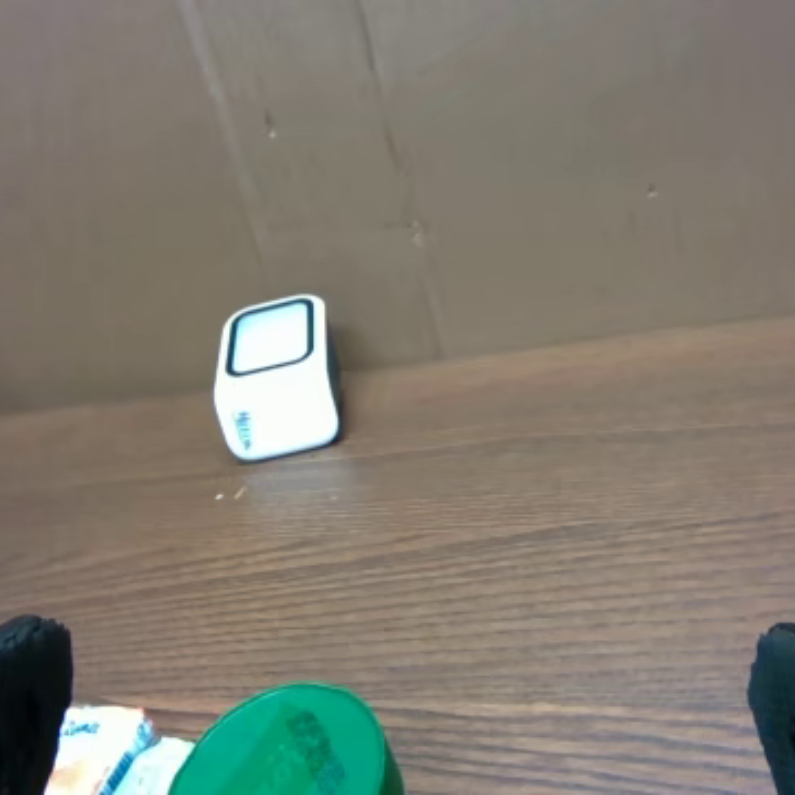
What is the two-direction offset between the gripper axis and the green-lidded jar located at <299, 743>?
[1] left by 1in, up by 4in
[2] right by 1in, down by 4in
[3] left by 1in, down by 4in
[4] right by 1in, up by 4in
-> [3]
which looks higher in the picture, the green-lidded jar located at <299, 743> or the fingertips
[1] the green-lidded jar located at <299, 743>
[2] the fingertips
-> [2]
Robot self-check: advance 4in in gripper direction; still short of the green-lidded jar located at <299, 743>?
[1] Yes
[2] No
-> [2]
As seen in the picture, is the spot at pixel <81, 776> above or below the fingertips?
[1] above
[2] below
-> [2]
